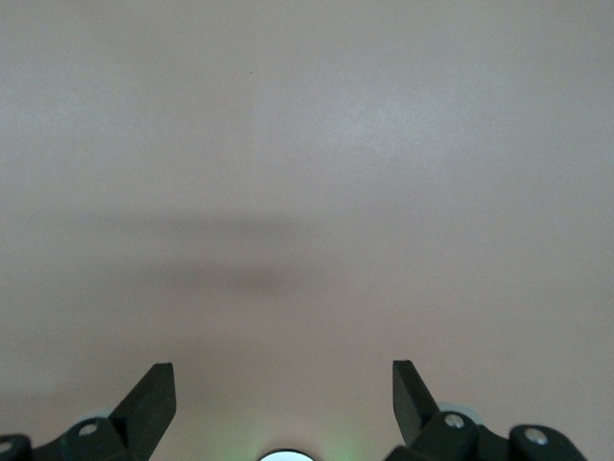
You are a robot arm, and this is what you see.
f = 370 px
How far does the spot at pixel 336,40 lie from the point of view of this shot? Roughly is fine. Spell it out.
Fifty-five centimetres.
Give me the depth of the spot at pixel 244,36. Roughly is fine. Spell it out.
Fifty-six centimetres.
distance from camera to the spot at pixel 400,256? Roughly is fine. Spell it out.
Sixty-one centimetres.
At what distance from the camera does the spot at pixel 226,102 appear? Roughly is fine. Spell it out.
Fifty-eight centimetres.
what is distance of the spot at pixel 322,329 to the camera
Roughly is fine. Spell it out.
Sixty-four centimetres.
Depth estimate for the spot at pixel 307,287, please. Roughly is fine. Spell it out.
Sixty-three centimetres.
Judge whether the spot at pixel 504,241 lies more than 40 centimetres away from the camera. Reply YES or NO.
YES.
